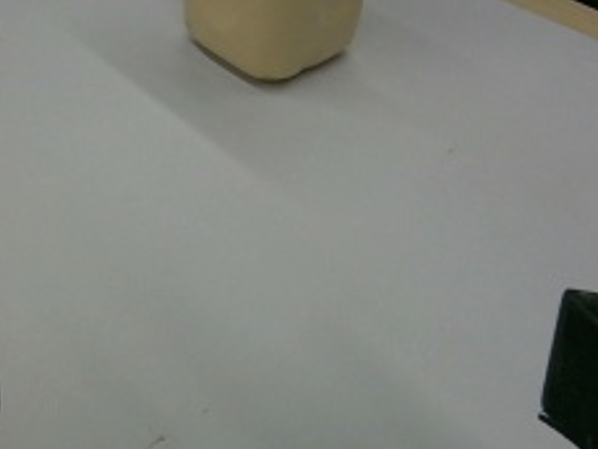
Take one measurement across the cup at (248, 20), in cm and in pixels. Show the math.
Physical size ≈ 9.4 cm
Opposite edges: (186, 20), (356, 20)
Size in the image = 356 − 186 = 170 px
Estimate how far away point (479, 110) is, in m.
0.311
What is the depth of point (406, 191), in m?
0.268
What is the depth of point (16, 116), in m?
0.289
